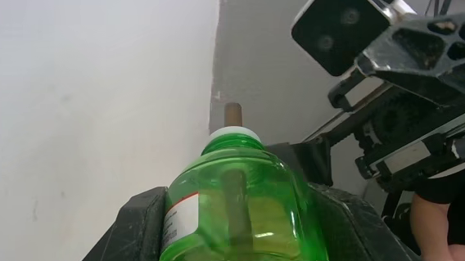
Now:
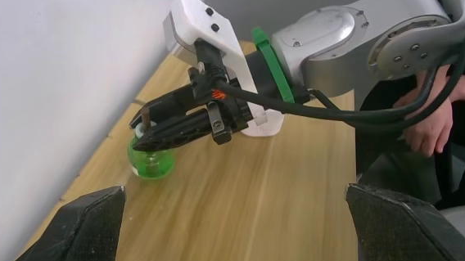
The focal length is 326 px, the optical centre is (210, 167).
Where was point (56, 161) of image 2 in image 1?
out of view
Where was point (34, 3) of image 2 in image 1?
[41, 234]
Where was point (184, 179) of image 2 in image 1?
out of view
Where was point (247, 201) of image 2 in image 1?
out of view
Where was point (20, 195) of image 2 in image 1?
out of view
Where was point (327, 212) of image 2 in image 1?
out of view
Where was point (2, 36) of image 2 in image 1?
out of view
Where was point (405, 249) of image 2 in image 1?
on the gripper
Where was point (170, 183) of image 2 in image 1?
out of view
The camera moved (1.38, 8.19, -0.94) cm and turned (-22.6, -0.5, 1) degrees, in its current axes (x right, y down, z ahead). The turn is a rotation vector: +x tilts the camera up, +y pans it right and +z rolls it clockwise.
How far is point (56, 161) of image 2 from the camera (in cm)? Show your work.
Same point in image 1: out of view, so can't triangulate
Depth by eye: about 31.1 cm
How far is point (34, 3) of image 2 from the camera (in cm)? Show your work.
Same point in image 1: (41, 234)
Lens distortion: small
With the camera's turn undone = (41, 234) rotated by (22.6, 0.5, -1) degrees = (45, 107)
Parallax in y = 107 - 3 = 104 px
Pixels from centre = 107 - 167 = -60 px
Depth = (focal length * move down - pixels from centre * move ahead) / parallax = (326 * 8.19 - (-60) * (-0.94)) / 104 = (2669.94 - 56.4) / 104 = 2613.54 / 104 = 25.1 cm
